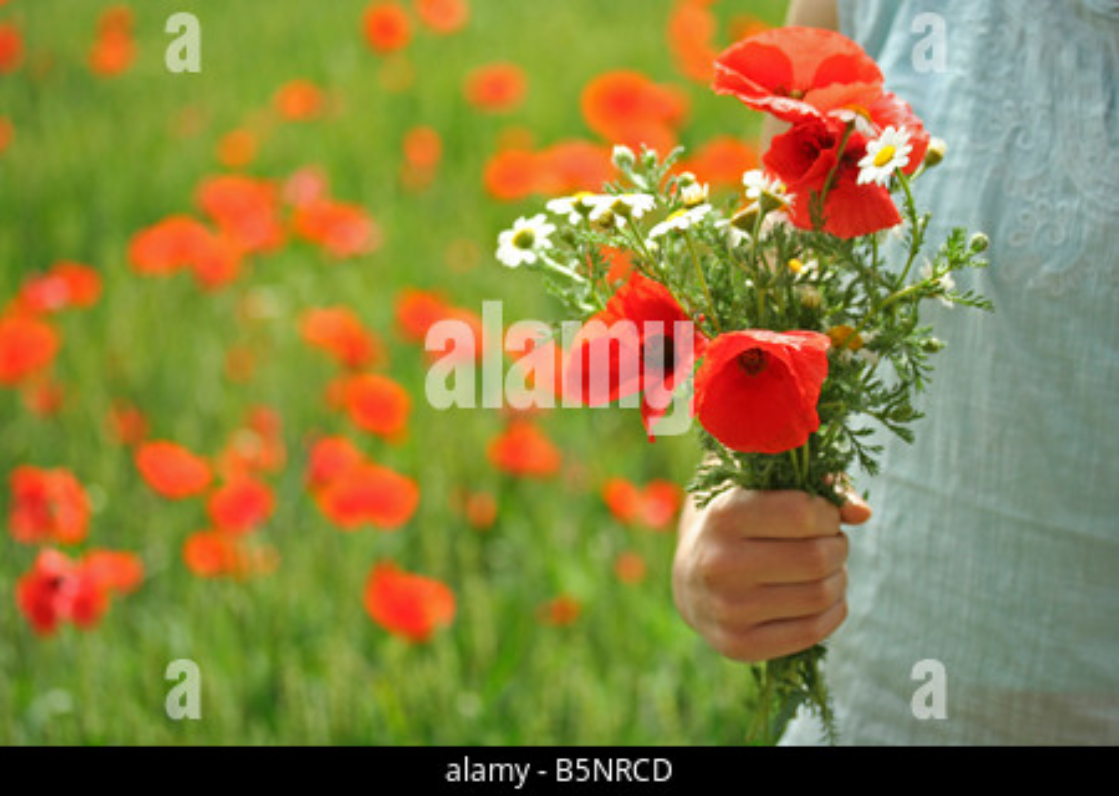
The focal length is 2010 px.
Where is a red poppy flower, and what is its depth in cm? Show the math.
Position in the image: (799, 73)
Edges: (717, 70), (881, 75)
Size in the image = sqrt((881 - 717)^2 + (75 - 70)^2) = 164 px
True size: about 7.7 cm
Depth = focal length * true size / size in the image = 2010 * 7.7 / 164 = 94.4 cm
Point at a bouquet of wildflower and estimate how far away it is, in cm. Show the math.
Position in the image: (762, 292)
Edges: (752, 740), (792, 28)
Size in the image = sqrt((792 - 752)^2 + (740 - 28)^2) = 713 px
True size: about 33.6 cm
Depth = focal length * true size / size in the image = 2010 * 33.6 / 713 = 94.7 cm
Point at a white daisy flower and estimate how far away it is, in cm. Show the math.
Position in the image: (680, 220)
Edges: (650, 235), (709, 207)
Size in the image = sqrt((709 - 650)^2 + (235 - 207)^2) = 65 px
True size: about 3.0 cm
Depth = focal length * true size / size in the image = 2010 * 3.0 / 65 = 92.8 cm
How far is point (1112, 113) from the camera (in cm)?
110.0
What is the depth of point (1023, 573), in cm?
115.2
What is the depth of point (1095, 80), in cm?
110.6
